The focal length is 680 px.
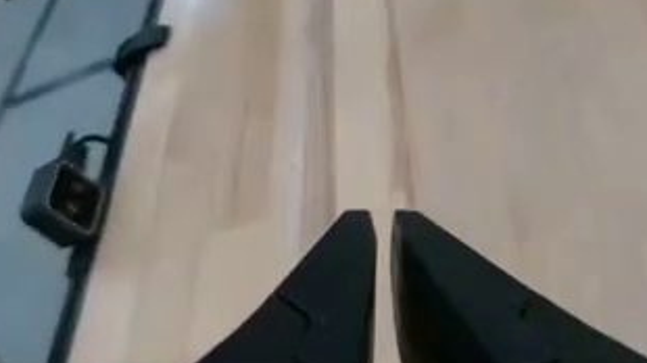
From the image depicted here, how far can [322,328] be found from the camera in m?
0.07

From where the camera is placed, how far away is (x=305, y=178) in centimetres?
41.7

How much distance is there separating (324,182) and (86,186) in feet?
0.60

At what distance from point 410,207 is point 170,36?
0.33m

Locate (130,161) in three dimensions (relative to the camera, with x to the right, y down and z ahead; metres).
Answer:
(-0.148, -0.016, 0.514)

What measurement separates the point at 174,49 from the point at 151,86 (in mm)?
44

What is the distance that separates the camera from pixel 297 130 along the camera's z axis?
446 mm

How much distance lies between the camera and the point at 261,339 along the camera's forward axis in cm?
6.6

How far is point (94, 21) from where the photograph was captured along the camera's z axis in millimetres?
2660

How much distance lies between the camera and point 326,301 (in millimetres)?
74

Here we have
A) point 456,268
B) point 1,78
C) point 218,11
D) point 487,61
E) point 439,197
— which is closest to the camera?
point 456,268

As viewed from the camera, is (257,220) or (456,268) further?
(257,220)

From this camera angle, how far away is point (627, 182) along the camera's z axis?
318 mm

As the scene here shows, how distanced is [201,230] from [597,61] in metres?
0.26

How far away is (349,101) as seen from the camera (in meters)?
0.44

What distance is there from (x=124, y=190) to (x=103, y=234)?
3.6 centimetres

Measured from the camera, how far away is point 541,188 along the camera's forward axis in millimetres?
337

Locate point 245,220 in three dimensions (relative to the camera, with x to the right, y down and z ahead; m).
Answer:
(-0.049, 0.023, 0.421)

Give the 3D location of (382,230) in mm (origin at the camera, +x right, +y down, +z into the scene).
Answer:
(32, 26, 367)

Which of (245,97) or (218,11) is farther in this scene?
(218,11)

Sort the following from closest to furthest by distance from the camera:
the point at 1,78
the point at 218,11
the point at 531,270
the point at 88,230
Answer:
the point at 531,270, the point at 88,230, the point at 218,11, the point at 1,78

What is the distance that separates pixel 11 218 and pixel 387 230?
203.7 cm

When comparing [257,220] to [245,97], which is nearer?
[257,220]
